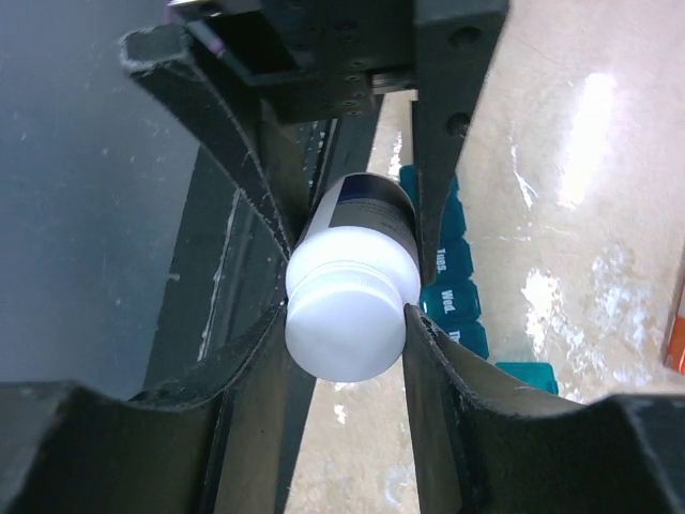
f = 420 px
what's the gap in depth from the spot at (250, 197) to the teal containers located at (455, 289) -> Estimated 0.127 meters.
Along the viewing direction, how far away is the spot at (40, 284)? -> Somewhere near 0.407 meters.
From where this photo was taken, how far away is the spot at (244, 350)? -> 0.099 meters, roughly.
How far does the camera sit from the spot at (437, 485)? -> I'd say 0.092 meters.
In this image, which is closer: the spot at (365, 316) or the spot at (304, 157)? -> The closer one is the spot at (365, 316).
